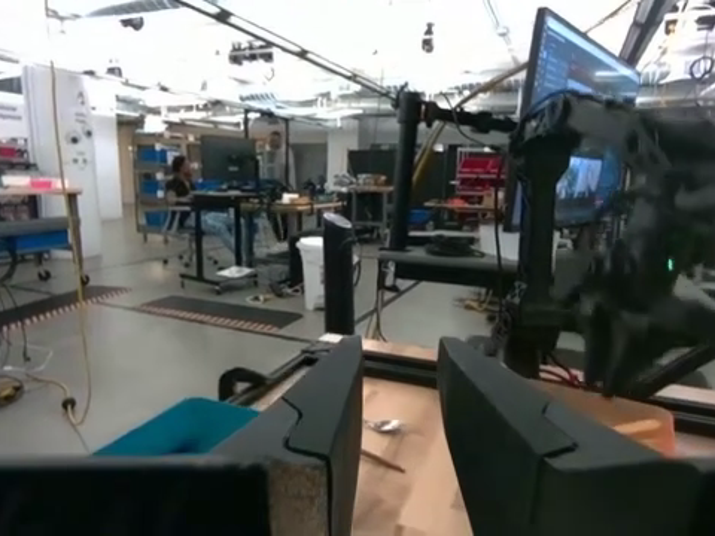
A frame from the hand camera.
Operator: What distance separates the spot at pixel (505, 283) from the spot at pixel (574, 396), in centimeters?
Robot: 47.8 cm
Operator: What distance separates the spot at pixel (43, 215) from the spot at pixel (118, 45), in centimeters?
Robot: 211.3 cm
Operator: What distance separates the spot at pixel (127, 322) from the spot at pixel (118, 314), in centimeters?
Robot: 22.4 cm
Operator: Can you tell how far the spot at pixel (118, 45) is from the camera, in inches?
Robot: 204.9 in
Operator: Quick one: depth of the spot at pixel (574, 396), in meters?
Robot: 0.627 m
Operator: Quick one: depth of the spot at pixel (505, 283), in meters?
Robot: 1.083 m
